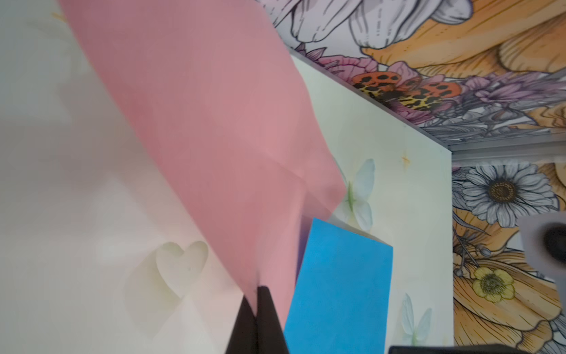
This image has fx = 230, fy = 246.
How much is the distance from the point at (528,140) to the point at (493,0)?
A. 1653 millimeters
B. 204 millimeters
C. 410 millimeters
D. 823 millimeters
C
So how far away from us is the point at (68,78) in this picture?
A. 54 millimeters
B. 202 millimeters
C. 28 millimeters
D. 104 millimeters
D
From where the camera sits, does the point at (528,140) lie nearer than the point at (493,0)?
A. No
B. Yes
A
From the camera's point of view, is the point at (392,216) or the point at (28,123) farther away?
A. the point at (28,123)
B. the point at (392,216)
B
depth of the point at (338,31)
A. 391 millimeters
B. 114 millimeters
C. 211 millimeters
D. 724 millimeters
C
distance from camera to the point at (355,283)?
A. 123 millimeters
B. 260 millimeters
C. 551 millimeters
B
